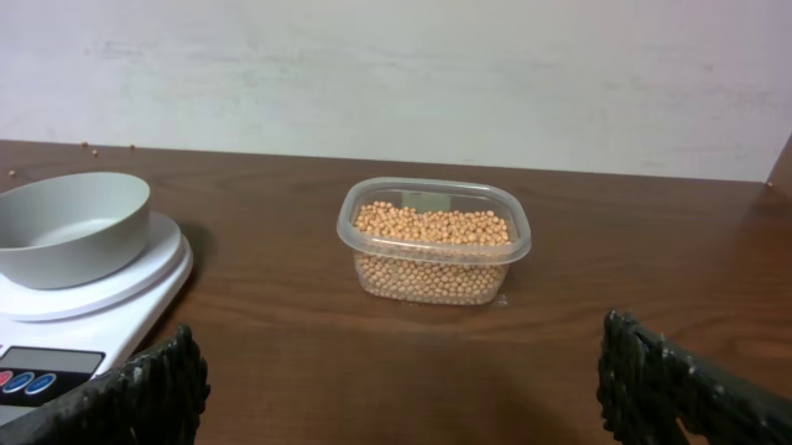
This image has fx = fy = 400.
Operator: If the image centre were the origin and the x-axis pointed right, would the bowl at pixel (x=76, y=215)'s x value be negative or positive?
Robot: Negative
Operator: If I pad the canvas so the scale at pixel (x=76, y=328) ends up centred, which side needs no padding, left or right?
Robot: Right
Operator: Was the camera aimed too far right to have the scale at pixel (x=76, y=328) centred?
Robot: Yes
